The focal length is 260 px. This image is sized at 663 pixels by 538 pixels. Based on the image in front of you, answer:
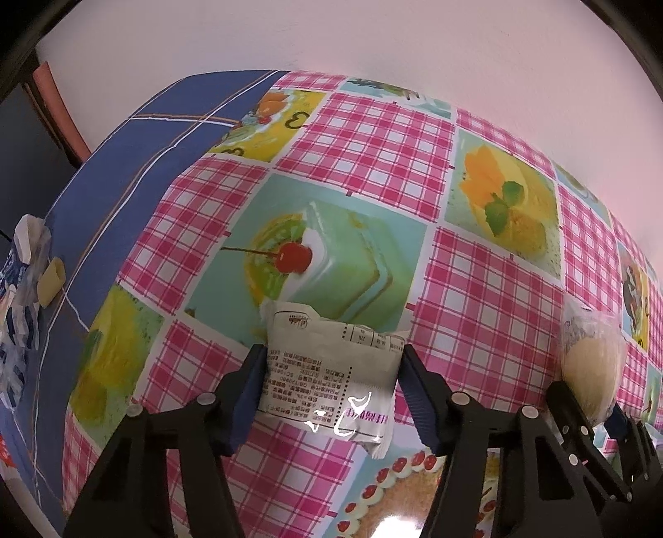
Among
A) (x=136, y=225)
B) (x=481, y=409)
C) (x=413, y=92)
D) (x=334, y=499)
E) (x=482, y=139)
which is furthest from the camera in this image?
(x=413, y=92)

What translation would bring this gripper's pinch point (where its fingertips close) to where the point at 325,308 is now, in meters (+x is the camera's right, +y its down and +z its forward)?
(-0.002, -0.022, 0.002)

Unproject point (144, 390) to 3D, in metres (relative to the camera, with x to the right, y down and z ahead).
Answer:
(-0.109, 0.062, 0.110)

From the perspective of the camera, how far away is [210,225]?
15.1 cm

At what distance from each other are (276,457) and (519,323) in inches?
6.30

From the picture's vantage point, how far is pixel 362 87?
20.3 centimetres

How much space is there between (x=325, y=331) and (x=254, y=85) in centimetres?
30.5

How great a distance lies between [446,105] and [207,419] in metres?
0.30

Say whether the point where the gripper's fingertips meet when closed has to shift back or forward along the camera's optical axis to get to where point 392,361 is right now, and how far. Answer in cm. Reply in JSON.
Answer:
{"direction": "back", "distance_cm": 2.8}

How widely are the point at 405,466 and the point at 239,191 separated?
0.20 metres

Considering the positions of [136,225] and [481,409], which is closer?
[481,409]

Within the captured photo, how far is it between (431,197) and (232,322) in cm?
15.0

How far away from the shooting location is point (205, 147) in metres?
0.18

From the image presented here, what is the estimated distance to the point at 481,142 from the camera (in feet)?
0.58

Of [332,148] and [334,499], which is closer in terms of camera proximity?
[334,499]

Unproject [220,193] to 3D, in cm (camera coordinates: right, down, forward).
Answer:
(-7.8, -6.4, 16.1)

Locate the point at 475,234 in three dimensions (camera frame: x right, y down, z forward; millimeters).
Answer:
(98, -33, 150)

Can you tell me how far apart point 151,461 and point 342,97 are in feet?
0.93

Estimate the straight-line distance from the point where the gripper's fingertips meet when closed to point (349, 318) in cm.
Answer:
2.0

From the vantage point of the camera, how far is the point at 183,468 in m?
0.04

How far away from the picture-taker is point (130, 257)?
143 mm

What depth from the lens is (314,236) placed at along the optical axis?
0.484 feet

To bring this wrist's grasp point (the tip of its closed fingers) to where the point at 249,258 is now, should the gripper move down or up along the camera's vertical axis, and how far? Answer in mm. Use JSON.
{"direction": "up", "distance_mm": 50}

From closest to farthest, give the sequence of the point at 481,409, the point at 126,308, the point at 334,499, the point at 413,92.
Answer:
1. the point at 481,409
2. the point at 334,499
3. the point at 126,308
4. the point at 413,92

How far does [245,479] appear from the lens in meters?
0.10

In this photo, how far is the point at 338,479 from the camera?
99mm
